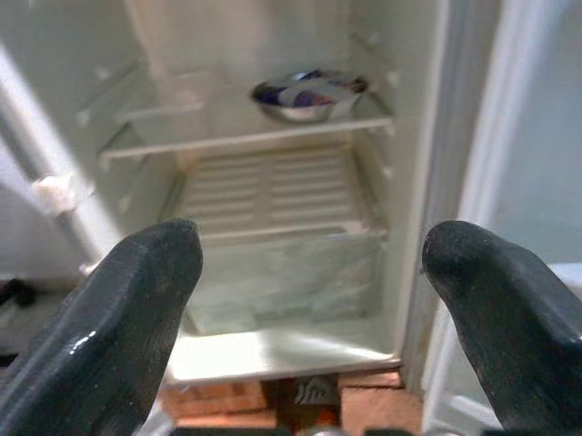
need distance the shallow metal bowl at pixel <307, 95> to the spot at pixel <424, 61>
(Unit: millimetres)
About 170 millimetres apart.
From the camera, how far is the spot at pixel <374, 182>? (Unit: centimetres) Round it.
Somewhere near 62 centimetres.
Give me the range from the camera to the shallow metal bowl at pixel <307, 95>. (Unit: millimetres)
Its depth is about 483 millimetres.
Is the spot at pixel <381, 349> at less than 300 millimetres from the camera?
No
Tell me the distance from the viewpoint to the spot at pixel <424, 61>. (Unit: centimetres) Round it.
It's about 35 centimetres away.
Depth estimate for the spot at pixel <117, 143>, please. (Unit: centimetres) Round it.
Maybe 50 centimetres.
